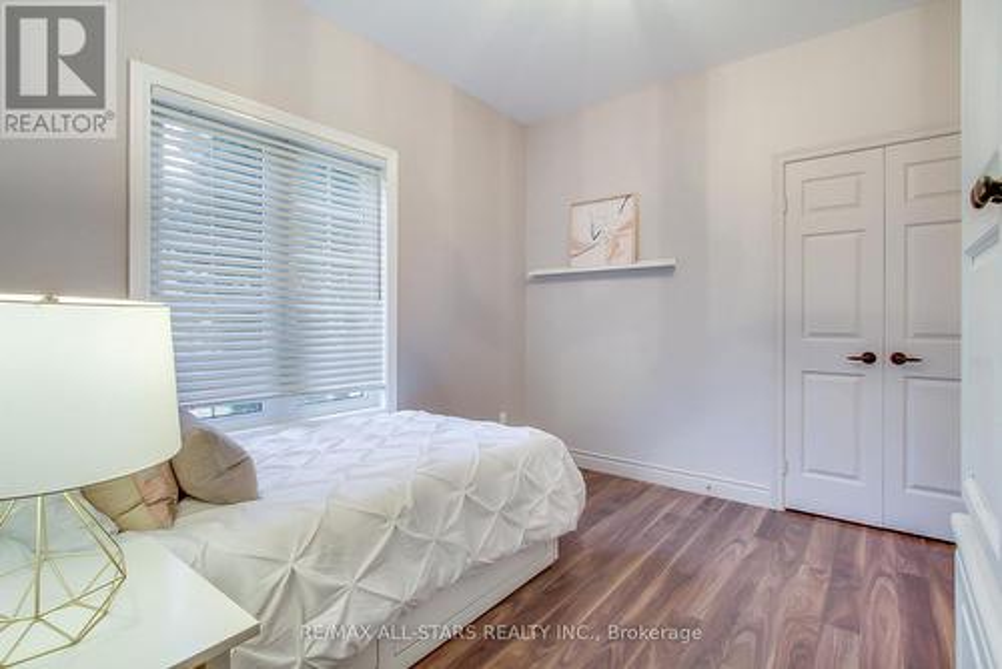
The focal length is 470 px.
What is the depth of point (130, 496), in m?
1.168
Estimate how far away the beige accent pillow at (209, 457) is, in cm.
133.9
